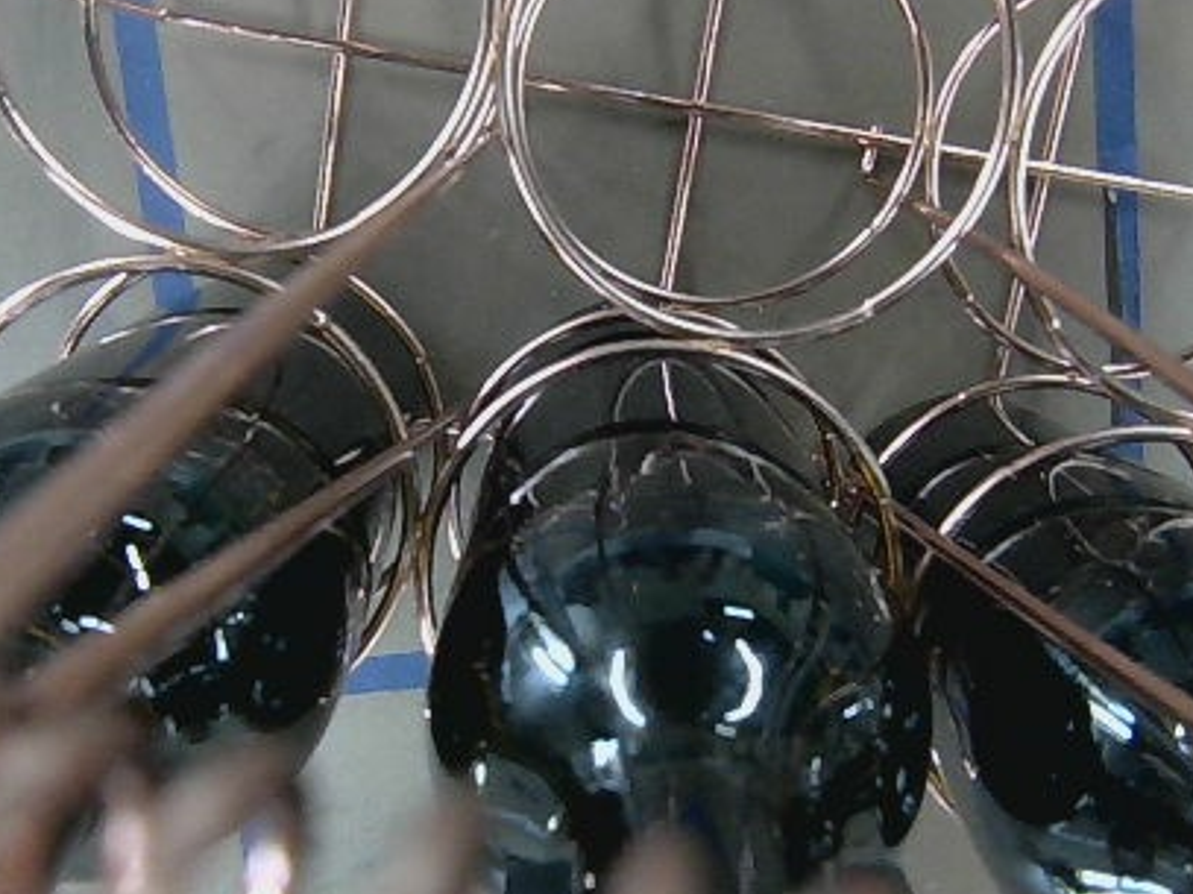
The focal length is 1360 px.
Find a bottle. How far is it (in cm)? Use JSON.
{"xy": [637, 710], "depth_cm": 16.5}
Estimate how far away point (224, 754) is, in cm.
18.6
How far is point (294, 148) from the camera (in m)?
0.335
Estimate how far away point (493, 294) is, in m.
0.343
